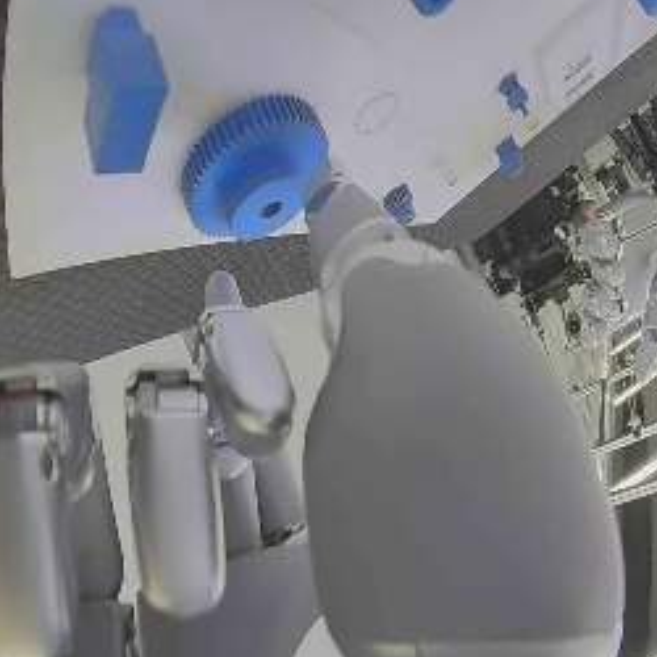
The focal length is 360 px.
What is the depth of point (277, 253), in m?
0.253
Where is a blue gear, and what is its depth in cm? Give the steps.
Location: (245, 177)
Endpoints: (197, 226), (312, 111)
Span in the image = √((312 - 197)² + (226 - 111)²) = 163 px
Real span ≈ 5.6 cm
Distance = focal length · real span / span in the image = 360 · 5.6 / 163 = 12.4 cm
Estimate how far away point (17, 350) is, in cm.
15.9
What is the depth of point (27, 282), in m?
0.127
